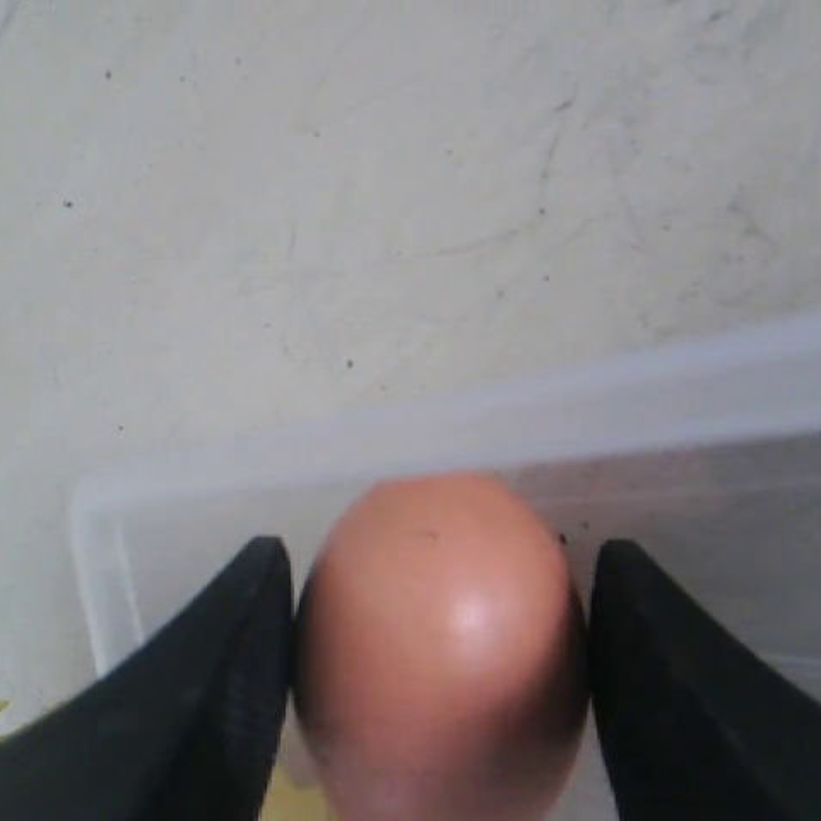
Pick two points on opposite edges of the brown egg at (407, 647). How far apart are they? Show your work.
Physical span ~ 3.7 cm
Endpoints: (298, 647), (584, 647)
Span in the image = 584 - 298 = 286 px
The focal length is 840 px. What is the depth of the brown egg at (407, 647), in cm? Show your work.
Depth = focal length * physical span / span in the image = 840 * 3.7 / 286 = 10.9 cm
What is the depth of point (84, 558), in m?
0.254
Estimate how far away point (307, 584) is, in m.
0.117
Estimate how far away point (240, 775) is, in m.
0.093
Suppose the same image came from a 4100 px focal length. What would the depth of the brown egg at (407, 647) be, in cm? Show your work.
Depth = focal length * physical span / span in the image = 4100 * 3.7 / 286 = 53.0 cm
